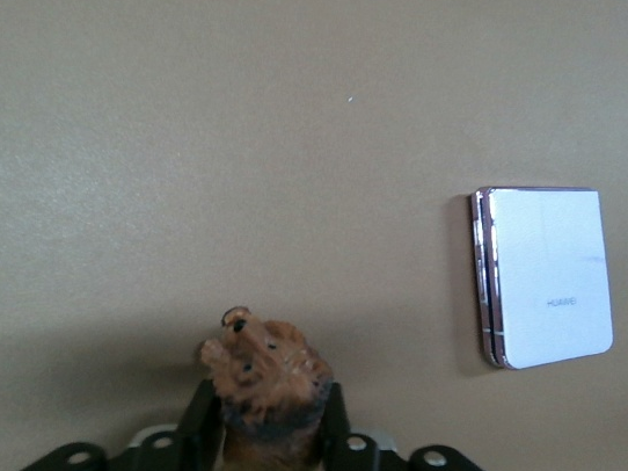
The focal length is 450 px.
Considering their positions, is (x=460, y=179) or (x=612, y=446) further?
(x=612, y=446)

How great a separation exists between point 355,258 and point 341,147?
1.94 inches

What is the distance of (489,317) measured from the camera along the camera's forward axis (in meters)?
0.21

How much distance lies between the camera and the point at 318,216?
0.19 metres

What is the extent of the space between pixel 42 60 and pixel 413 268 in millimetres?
172

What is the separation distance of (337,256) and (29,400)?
12.7 cm

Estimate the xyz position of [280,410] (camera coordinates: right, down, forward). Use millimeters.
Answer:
(-9, 47, 120)

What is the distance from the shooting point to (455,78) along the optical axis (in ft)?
0.74

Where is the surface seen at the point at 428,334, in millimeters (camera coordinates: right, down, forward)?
(52, 46, 208)

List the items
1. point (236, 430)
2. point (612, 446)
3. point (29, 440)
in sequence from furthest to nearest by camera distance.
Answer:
point (612, 446) > point (29, 440) > point (236, 430)

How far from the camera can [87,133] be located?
16.5 cm

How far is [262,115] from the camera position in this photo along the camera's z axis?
0.19 metres

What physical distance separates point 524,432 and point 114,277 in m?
0.20

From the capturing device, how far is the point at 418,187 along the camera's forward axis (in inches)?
8.37

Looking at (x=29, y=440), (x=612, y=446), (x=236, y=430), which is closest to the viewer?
(x=236, y=430)

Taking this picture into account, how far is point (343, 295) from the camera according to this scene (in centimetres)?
19.5

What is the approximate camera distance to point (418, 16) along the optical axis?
0.22m

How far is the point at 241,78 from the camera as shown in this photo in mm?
187

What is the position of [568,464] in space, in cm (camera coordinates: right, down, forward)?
(12.9, 11.6, 23.0)

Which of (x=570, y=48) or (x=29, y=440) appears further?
(x=570, y=48)

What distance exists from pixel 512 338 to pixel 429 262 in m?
0.05

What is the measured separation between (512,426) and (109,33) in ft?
0.82

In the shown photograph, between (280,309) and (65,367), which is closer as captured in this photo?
(65,367)
